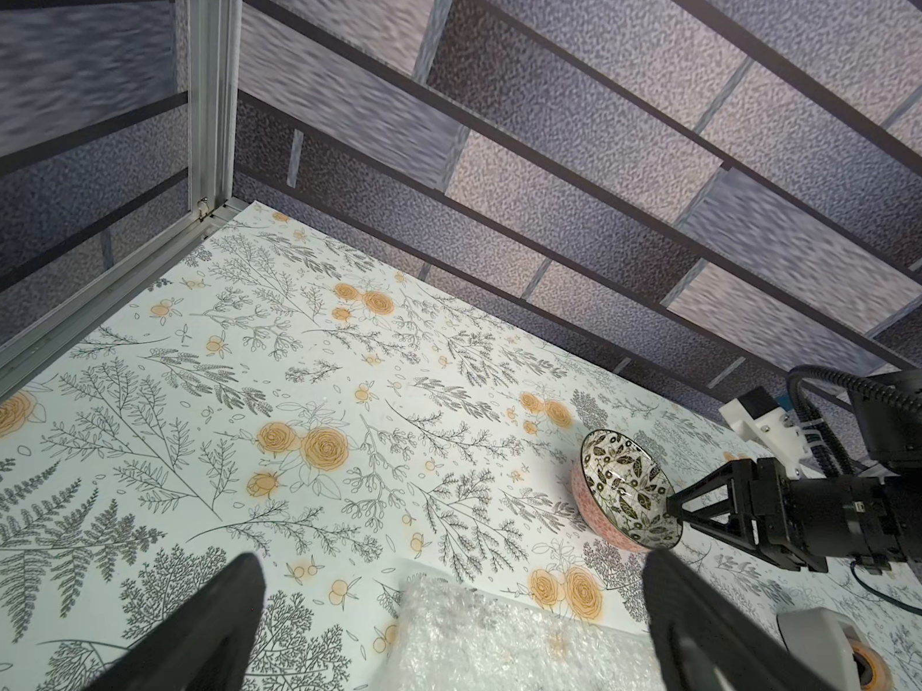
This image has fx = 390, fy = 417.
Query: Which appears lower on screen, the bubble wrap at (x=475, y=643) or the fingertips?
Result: the bubble wrap at (x=475, y=643)
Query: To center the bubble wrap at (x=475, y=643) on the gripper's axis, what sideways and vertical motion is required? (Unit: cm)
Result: 2.0cm to the right, 22.1cm down
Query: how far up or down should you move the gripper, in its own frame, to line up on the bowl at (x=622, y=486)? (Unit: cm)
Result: 21.9cm down
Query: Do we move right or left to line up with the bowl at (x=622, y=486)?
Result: right
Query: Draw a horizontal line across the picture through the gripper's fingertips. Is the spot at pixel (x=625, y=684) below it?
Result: yes
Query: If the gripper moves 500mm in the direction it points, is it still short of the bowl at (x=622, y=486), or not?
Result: no
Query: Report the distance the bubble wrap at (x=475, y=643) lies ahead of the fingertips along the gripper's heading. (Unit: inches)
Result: roughly 3.9in
